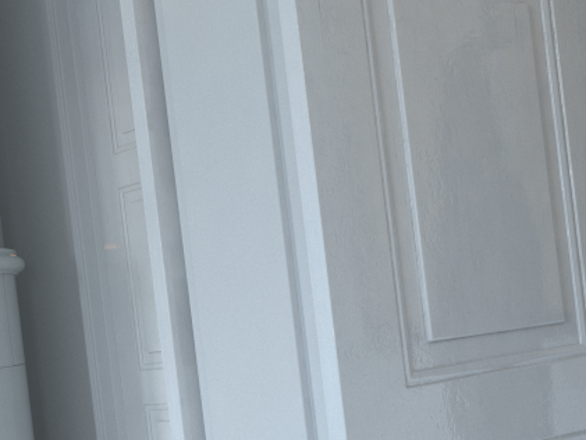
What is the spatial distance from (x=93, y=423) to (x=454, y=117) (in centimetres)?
284

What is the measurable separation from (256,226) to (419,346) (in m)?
0.28

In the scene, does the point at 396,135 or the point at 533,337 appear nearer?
the point at 396,135

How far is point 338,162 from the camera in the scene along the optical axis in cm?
166

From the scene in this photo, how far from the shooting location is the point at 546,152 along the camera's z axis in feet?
6.44

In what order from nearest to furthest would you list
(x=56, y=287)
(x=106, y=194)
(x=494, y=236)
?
1. (x=494, y=236)
2. (x=106, y=194)
3. (x=56, y=287)

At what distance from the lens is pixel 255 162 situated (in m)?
1.73

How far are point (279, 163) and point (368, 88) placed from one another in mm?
156

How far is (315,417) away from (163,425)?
7.66 feet

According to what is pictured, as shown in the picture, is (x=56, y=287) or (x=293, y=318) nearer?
(x=293, y=318)

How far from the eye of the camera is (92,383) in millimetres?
4222

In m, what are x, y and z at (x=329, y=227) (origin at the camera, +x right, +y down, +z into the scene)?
(0.05, 0.01, 1.63)

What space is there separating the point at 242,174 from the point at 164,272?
0.23 metres

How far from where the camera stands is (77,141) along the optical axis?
167 inches

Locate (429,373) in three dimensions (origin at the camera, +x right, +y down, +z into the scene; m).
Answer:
(0.19, 0.21, 1.72)

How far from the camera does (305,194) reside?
1640 mm

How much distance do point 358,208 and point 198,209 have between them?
280mm

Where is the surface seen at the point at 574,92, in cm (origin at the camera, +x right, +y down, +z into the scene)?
(44, -20, 202)

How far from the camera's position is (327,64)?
65.6 inches

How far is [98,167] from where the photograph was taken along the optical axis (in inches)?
163

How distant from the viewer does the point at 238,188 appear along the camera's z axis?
176 centimetres

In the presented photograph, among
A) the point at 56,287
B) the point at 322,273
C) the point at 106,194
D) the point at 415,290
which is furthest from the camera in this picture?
the point at 56,287

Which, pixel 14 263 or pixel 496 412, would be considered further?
pixel 14 263
